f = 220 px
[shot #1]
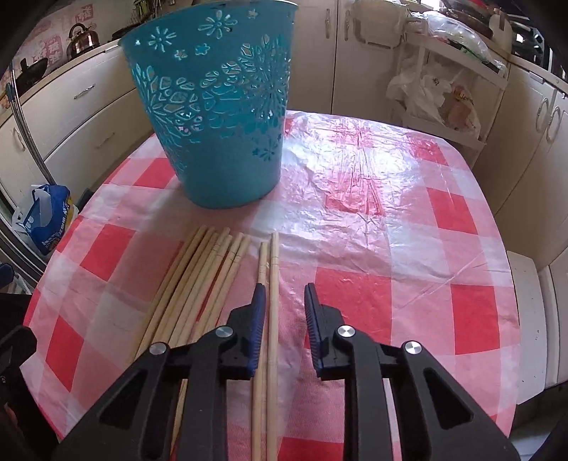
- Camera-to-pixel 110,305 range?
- approximately 12.8 cm
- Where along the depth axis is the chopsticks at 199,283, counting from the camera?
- approximately 14.1 cm
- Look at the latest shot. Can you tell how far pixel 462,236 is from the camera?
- approximately 15.8 cm
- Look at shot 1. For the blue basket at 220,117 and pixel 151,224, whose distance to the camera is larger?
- pixel 151,224
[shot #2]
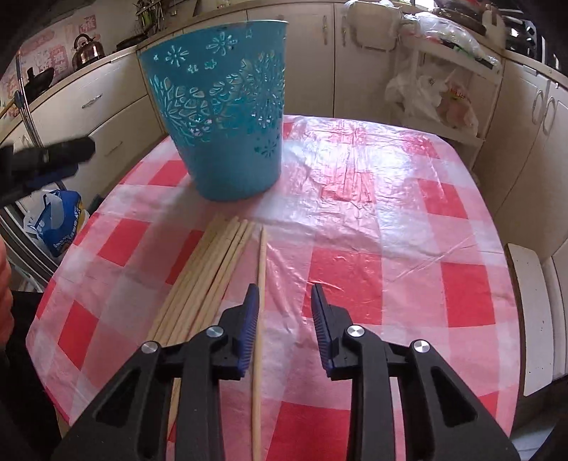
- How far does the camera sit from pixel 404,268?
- approximately 15.0 cm
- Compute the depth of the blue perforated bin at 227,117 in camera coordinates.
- approximately 13.6 cm
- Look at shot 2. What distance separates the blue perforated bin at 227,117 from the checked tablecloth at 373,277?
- approximately 15.7 cm
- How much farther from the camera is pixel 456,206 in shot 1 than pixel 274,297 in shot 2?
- 3.5 cm
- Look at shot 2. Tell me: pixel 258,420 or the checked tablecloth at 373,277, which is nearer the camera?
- pixel 258,420
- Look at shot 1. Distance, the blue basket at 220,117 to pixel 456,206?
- approximately 23.6 cm
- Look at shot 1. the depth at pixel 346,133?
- approximately 26.0 cm
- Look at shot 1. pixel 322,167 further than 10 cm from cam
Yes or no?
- yes
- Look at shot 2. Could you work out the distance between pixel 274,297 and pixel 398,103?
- approximately 81.3 cm
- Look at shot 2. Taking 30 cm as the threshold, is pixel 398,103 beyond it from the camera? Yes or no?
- yes
